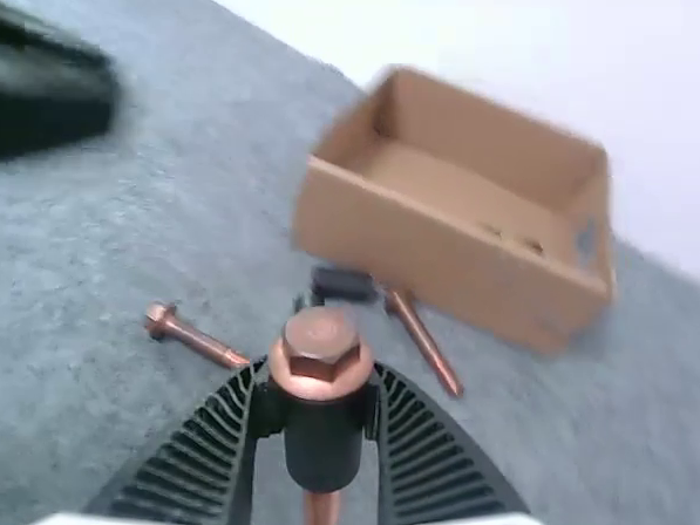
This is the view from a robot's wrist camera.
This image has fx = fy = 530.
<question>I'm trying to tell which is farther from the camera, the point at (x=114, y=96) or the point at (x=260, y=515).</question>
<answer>point at (x=260, y=515)</answer>
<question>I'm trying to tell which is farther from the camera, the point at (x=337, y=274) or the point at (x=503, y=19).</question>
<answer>point at (x=503, y=19)</answer>
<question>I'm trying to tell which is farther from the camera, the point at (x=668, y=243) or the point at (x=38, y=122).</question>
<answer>point at (x=668, y=243)</answer>
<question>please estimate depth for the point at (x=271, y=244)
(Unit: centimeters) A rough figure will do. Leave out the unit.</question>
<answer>34</answer>
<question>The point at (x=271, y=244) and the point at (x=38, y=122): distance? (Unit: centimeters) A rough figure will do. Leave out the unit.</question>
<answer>26</answer>
